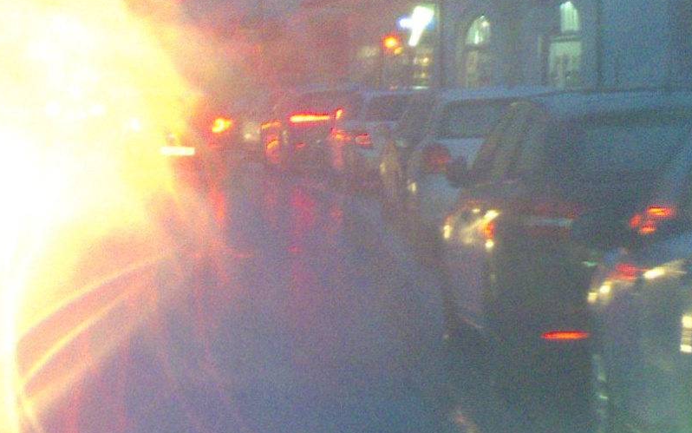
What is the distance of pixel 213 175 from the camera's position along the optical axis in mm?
46070

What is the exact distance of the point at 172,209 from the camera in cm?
4617

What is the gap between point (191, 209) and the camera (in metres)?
46.1

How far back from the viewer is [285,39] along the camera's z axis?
78518 mm

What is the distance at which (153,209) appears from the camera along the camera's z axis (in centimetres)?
4598

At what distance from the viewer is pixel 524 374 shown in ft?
44.6
